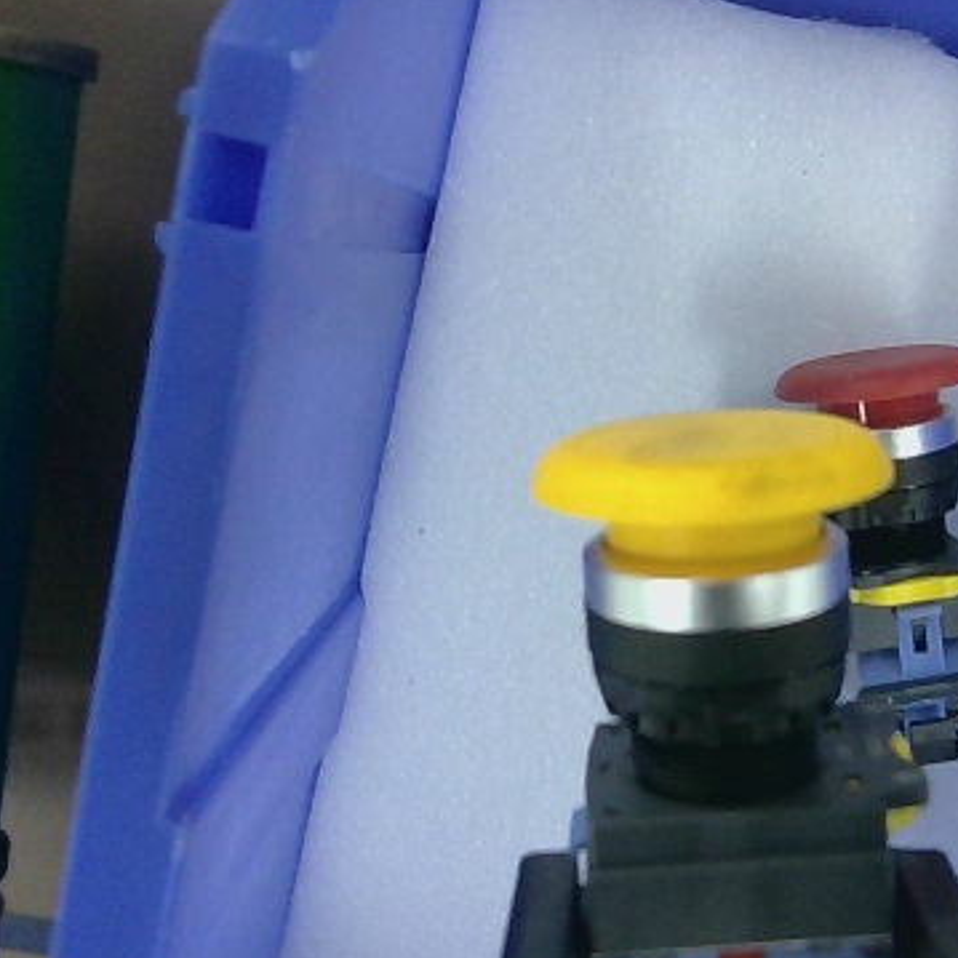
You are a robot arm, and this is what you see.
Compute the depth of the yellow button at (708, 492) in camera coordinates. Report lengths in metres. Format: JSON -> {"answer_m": 0.140}
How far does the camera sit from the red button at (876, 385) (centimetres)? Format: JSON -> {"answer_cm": 22.7}
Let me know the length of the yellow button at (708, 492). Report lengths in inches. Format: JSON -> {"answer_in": 1.6}
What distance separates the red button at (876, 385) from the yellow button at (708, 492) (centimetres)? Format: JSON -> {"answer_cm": 9.6}
